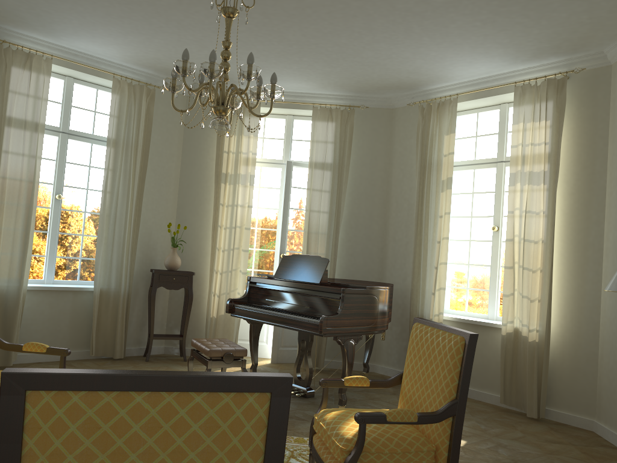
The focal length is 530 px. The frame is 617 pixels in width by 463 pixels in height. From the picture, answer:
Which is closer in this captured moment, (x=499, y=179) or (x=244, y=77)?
(x=244, y=77)

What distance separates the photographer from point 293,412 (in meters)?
4.86

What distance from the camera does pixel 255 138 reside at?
7036 millimetres

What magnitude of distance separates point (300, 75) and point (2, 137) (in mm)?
3365

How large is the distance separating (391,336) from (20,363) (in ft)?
14.3

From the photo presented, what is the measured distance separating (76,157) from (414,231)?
14.0 feet

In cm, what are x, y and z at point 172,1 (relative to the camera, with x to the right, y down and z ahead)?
(-122, -206, 479)

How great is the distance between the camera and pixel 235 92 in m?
3.33

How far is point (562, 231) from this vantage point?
5.37 meters

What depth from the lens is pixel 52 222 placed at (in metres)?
6.42

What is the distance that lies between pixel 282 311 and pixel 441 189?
7.84ft

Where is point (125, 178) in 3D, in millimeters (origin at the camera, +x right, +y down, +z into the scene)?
(-2244, -652, 6536)

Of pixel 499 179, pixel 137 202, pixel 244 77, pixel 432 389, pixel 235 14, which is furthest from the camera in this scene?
pixel 137 202

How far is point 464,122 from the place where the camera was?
263 inches

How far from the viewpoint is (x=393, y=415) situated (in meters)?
2.47

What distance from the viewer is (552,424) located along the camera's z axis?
510 cm

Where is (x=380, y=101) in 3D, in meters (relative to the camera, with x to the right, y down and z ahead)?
(0.96, -1.73, 7.11)

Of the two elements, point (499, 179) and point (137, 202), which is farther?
point (137, 202)

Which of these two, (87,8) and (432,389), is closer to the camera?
(432,389)

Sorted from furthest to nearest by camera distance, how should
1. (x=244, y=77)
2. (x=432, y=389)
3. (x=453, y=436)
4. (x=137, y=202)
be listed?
(x=137, y=202)
(x=244, y=77)
(x=432, y=389)
(x=453, y=436)

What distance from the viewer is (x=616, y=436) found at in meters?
4.58

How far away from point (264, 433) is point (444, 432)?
5.08 ft

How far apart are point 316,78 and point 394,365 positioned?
12.1ft
